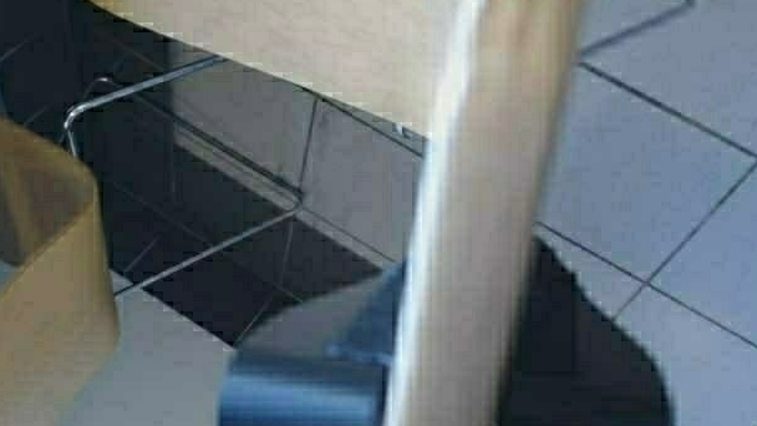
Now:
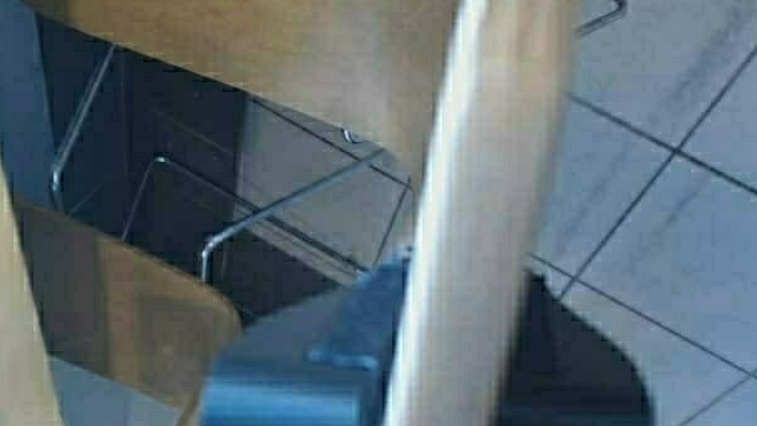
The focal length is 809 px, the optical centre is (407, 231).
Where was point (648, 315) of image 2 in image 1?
[636, 275]
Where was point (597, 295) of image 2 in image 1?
[585, 254]
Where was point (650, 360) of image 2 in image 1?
[641, 322]
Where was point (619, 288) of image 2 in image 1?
[606, 246]
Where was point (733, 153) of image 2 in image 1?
[711, 105]
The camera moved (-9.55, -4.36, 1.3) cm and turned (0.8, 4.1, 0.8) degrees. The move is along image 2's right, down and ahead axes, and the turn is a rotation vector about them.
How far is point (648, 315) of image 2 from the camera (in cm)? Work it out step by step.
Match in image 1: (636, 275)
Lens distortion: small
Corrected for the turn = (636, 275) rotated by (-0.8, -4.1, -0.8) degrees = (575, 283)
Parallax in x = 575 − 648 = -73 px
Pixels from centre = 575 − 407 = 168 px
Depth = (focal length × move right − pixels from centre × move ahead) / parallax = (809 × (-9.55) − 168 × 1.3) / (-73) = (-7725.95 − 218.4) / (-73) = -7944.35 / (-73) = 108.8 cm
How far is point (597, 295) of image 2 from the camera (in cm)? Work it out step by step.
Match in image 1: (585, 254)
Lens distortion: small
Corrected for the turn = (585, 254) rotated by (-0.8, -4.1, -0.8) degrees = (526, 263)
Parallax in x = 526 − 597 = -71 px
Pixels from centre = 526 − 407 = 119 px
Depth = (focal length × move right − pixels from centre × move ahead) / parallax = (809 × (-9.55) − 119 × 1.3) / (-71) = (-7725.95 − 154.7) / (-71) = -7880.65 / (-71) = 111.0 cm
